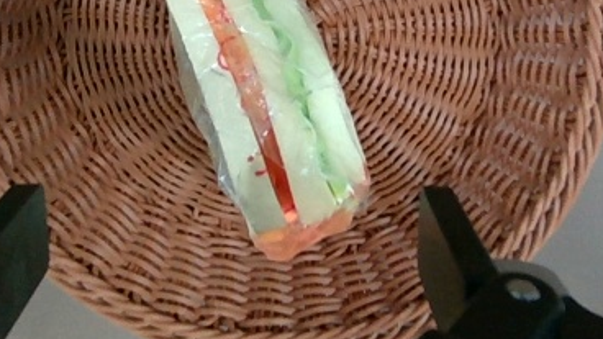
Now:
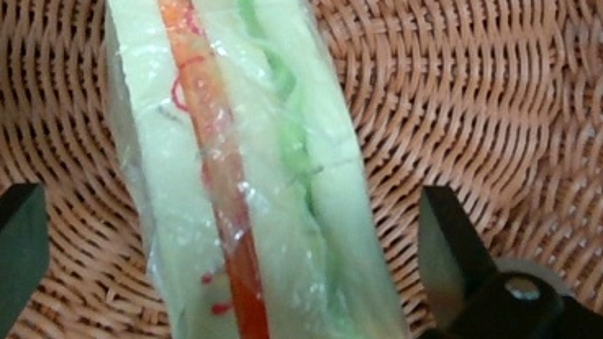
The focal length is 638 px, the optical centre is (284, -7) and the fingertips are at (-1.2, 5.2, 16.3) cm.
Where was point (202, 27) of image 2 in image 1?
[231, 17]
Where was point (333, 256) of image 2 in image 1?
[320, 139]
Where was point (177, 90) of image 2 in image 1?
[221, 58]
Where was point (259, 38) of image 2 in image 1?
[267, 20]
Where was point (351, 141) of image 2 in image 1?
[329, 75]
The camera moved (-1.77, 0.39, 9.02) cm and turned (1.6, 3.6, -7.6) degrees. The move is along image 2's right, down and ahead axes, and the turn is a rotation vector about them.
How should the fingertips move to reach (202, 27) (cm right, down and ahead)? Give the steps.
Match in image 1: (231, 17)
Lens distortion: small
Corrected for the turn = (231, 17) rotated by (-1.6, -3.6, 7.6) degrees = (186, 25)
Disparity in x = 186 - 202 = -16 px
Pixels from centre = 186 - 284 = -98 px
Depth = (focal length * move right - pixels from centre * move ahead) / disparity = (638 * (-1.77) - (-98) * 9.02) / (-16) = (-1129.26 - (-883.96)) / (-16) = -245.3 / (-16) = 15.3 cm
Right of the camera = (x - centre x) * depth / focal length = (202 - 284) * 15.3 / 638 = -2.0 cm
Down from the camera = (y - centre y) * depth / focal length = (27 - (-7)) * 15.3 / 638 = 0.8 cm
Offset = (right, down, depth) - fingertips = (-2.0, 0.8, 15.3) - (-1.2, 5.2, 16.3) = (-0.8, -4.4, -1.0) cm
If I closed now, would that point be between the fingertips? no
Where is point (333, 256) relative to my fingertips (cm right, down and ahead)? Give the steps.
Match in image 1: (320, 139)
Lens distortion: small
Corrected for the turn = (320, 139) rotated by (-1.6, -3.6, 7.6) degrees = (259, 159)
Disparity in y = 159 - 256 = -97 px
Pixels from centre = 159 - (-7) = 166 px
Depth = (focal length * move down - pixels from centre * move ahead) / disparity = (638 * 0.39 - 166 * 9.02) / (-97) = (248.82 - 1497.32) / (-97) = -1248.5 / (-97) = 12.9 cm
Right of the camera = (x - centre x) * depth / focal length = (333 - 284) * 12.9 / 638 = 1.0 cm
Down from the camera = (y - centre y) * depth / focal length = (256 - (-7)) * 12.9 / 638 = 5.3 cm
Offset = (right, down, depth) - fingertips = (1.0, 5.3, 12.9) - (-1.2, 5.2, 16.3) = (2.2, 0.1, -3.4) cm
If I closed now, would that point be between the fingertips? maybe
